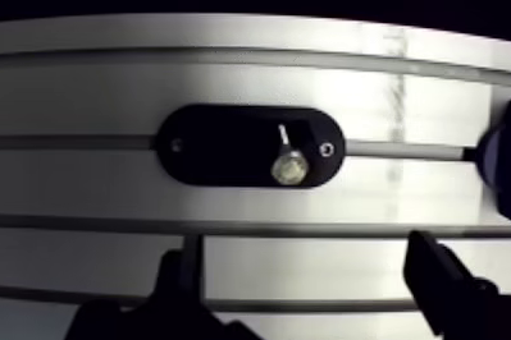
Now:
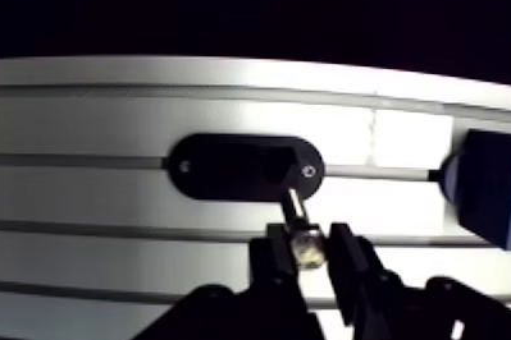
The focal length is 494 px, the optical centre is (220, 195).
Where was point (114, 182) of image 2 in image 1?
[94, 166]
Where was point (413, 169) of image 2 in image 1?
[445, 146]
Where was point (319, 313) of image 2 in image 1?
[339, 316]
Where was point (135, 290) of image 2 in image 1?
[119, 293]
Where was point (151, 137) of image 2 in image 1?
[138, 111]
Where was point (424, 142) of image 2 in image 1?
[459, 115]
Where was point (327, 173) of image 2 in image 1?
[348, 151]
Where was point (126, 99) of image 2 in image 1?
[106, 66]
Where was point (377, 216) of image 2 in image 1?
[405, 203]
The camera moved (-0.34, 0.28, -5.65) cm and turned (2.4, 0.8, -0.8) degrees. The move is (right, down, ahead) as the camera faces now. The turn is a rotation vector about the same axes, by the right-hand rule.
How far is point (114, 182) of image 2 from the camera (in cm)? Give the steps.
Same point in image 1: (94, 166)
Lens distortion: small
Corrected for the turn = (94, 166) rotated by (-2.4, -0.8, 0.8) degrees = (87, 185)
Shift in x = 87 - 114 = -27 px
Pixels from centre = 87 - 220 = -133 px
Depth = (focal length * move right - pixels from centre * move ahead) / shift = (494 * (-0.34) - (-133) * (-5.65)) / (-27) = (-167.96 - 751.45) / (-27) = -919.41 / (-27) = 34.1 cm
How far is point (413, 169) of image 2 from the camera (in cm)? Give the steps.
Same point in image 1: (445, 146)
Lens distortion: too large to triangulate
Depth by eye: about 34.0 cm
